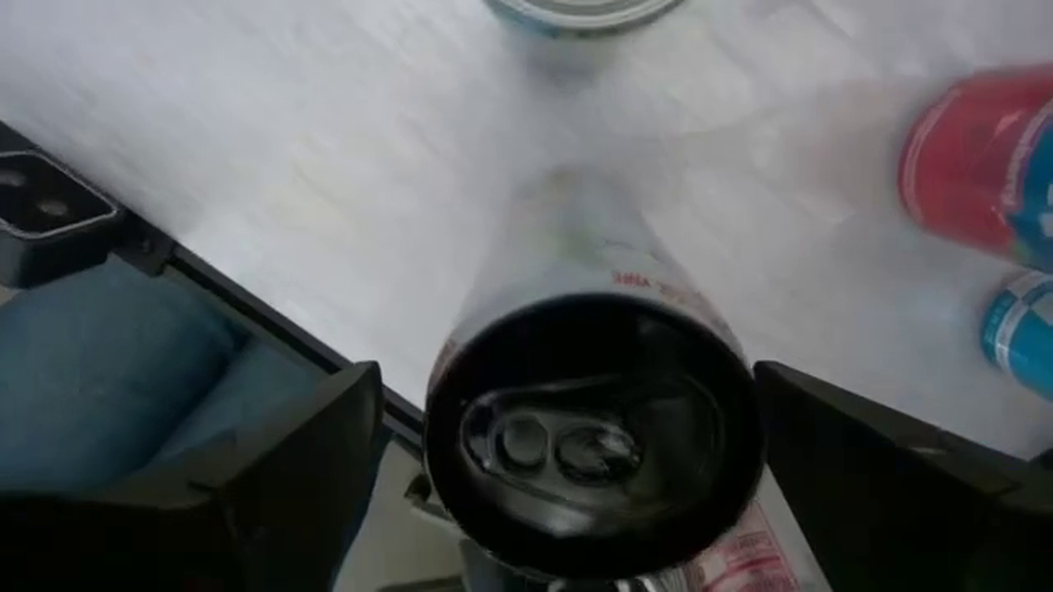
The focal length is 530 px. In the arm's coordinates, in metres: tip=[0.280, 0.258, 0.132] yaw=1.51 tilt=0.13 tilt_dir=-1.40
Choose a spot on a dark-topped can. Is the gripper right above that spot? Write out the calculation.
Dark-topped can: pixel (594, 431)
Where the gripper would land: (577, 386)
Error right in the image: about 0.004 m
Error up in the image: about 0.005 m, ignoring height (the point only appears below the landing spot because of the viewpoint)
Image right, in the arm's axes = (cos(yaw), sin(yaw)) = (cos(1.51), sin(1.51)) = (0.061, 0.998)
Image up, in the arm's axes = (-sin(yaw), cos(yaw)) = (-0.998, 0.061)
Move = error right * image right + error up * image up = 0.004 * (0.061, 0.998) + 0.005 * (-0.998, 0.061) = (-0.005, 0.004) m
Target = tip + move = (0.280, 0.258) + (-0.005, 0.004) = (0.275, 0.262) m
Distance to move = sqrt((-0.005)^2 + 0.004^2) = 0.006 m
Lined up (within 0.02 m)? 0.006 < 0.02, so yes
